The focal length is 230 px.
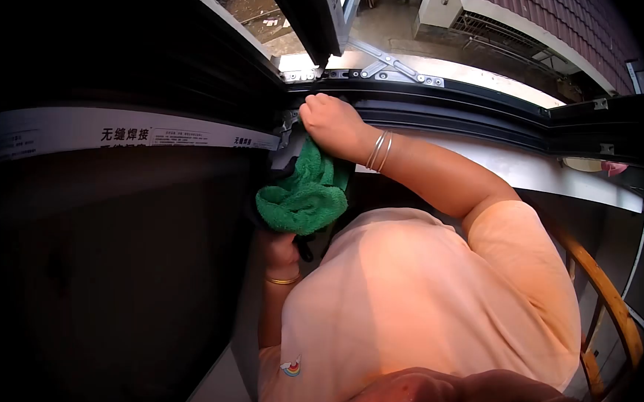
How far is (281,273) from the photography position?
0.336 metres

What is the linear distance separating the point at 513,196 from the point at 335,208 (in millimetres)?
248

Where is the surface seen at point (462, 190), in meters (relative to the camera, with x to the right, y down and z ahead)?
(0.184, -0.015, 0.256)

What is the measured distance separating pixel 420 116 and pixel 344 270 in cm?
32.2

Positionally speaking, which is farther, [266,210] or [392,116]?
[392,116]

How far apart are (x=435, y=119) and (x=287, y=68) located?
1.100 feet

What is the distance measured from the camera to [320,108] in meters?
0.331

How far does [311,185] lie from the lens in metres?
0.268

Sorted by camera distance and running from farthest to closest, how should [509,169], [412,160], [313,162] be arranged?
[509,169] → [313,162] → [412,160]

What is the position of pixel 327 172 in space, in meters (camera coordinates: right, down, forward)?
(0.008, -0.044, 0.344)

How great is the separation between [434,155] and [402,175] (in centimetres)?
5.5

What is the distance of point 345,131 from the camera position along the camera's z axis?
31.2cm

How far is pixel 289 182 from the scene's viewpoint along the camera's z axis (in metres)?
0.293

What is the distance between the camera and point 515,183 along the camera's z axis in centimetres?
37.9

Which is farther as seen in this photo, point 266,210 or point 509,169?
point 509,169

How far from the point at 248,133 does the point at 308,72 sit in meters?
0.186

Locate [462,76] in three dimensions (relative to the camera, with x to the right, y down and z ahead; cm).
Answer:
(30.9, -27.9, 37.3)

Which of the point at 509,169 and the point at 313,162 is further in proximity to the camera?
the point at 509,169

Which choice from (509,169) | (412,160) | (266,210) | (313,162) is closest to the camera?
(266,210)

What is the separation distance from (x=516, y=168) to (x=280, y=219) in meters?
0.520

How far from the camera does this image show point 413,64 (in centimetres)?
39.0

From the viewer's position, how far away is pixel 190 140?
0.613 feet

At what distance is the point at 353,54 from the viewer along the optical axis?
0.412 metres
